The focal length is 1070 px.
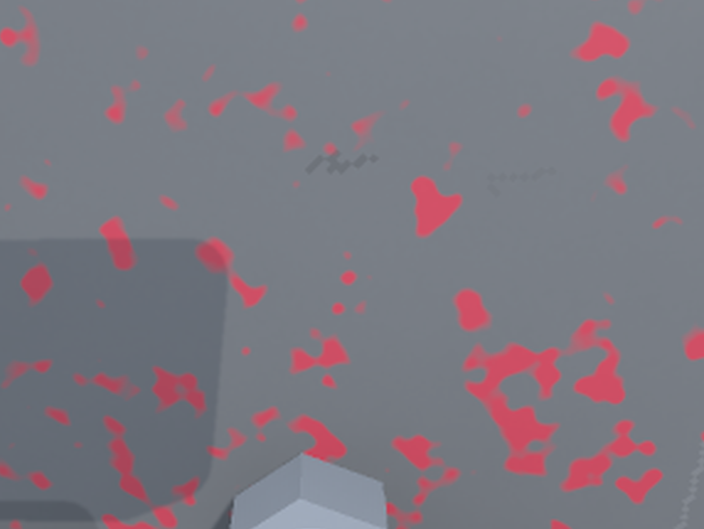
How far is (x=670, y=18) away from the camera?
0.10 metres

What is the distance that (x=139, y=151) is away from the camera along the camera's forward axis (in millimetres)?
100

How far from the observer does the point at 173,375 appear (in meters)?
0.11

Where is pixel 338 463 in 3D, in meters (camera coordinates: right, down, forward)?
(-0.002, 0.021, 0.114)

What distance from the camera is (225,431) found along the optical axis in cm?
11.2

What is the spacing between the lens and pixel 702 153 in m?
0.10

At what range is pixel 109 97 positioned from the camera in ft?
0.32

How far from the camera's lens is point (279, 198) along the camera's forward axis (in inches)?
4.02

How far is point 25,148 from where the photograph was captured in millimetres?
100

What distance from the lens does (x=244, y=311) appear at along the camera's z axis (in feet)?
0.35
